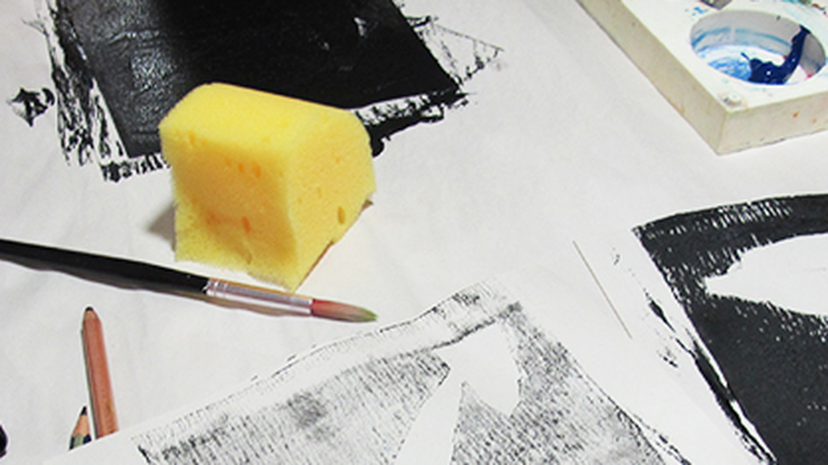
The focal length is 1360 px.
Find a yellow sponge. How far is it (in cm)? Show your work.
Position in the image: (264, 179)
Opposite edges: (165, 151), (361, 206)
Span in the image = sqrt((361 - 165)^2 + (206 - 151)^2) = 204 px
True span ≈ 6.9 cm
Distance = focal length * true span / span in the image = 1360 * 6.9 / 204 = 46.0 cm
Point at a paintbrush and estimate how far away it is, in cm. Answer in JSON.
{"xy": [129, 272], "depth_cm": 47.0}
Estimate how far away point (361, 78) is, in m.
0.553
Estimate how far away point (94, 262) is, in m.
0.475
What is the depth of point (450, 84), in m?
0.554
